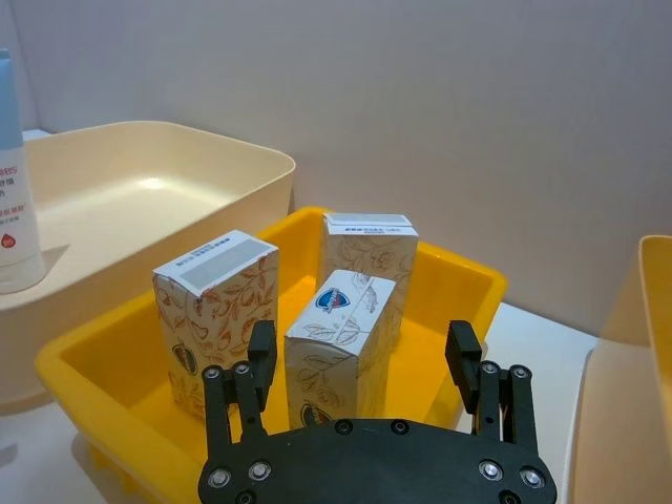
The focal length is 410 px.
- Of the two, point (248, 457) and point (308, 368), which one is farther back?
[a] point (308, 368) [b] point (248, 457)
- a
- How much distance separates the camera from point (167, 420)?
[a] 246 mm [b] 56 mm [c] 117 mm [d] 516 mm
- a
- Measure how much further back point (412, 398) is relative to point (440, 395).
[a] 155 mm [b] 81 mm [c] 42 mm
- b
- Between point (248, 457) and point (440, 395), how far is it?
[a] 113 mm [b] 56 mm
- a
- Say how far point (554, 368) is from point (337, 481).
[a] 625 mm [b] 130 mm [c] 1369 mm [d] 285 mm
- d
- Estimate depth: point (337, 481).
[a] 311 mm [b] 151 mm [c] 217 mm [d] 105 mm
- d
